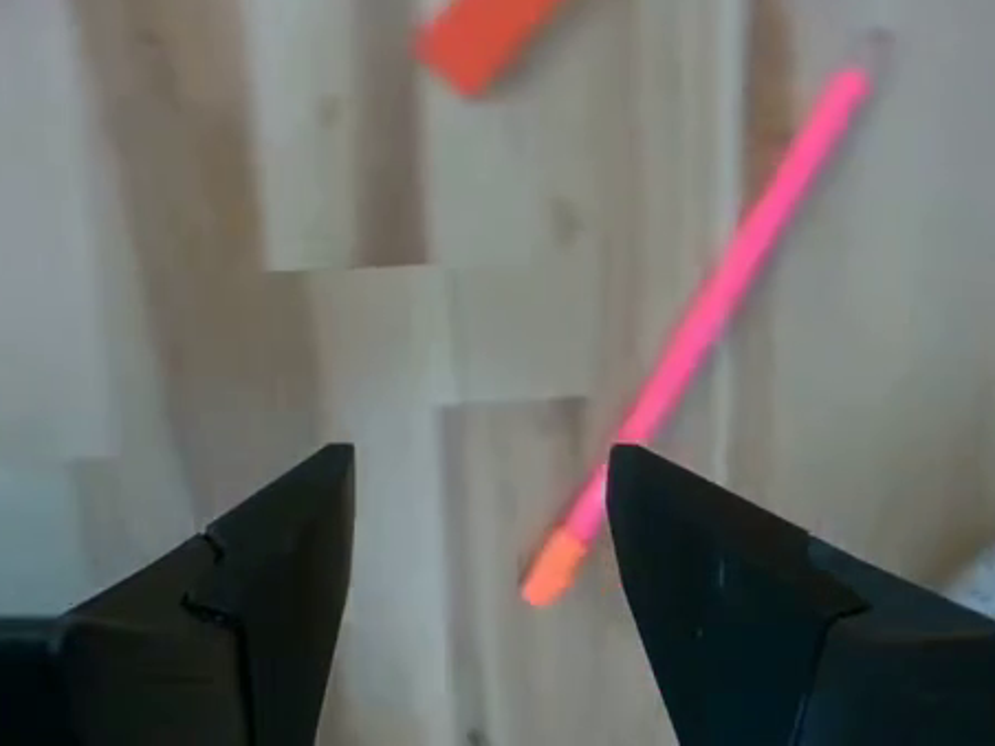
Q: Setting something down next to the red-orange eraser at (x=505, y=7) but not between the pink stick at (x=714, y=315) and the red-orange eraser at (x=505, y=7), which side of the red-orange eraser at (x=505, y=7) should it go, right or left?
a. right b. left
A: b
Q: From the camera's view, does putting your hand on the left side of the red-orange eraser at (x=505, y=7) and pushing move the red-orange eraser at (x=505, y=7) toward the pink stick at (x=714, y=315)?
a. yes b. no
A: a
